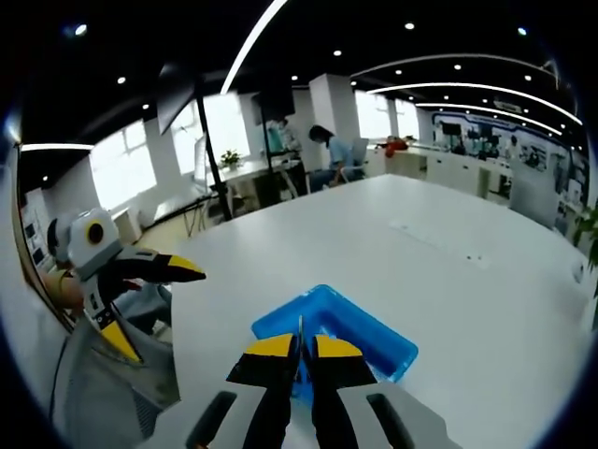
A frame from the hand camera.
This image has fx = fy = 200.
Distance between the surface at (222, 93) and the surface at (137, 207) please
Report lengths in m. About 3.00 m apart.
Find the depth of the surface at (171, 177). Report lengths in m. Roughly 3.31 m from the viewpoint.
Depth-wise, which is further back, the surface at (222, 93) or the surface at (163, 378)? Probably the surface at (222, 93).
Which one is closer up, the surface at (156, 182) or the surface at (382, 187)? The surface at (382, 187) is the nearer one.
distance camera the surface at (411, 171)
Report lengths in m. Roughly 2.48 m from the viewpoint.
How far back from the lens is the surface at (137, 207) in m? About 3.10 m.
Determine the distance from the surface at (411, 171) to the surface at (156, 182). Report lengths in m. It's about 4.70 m.
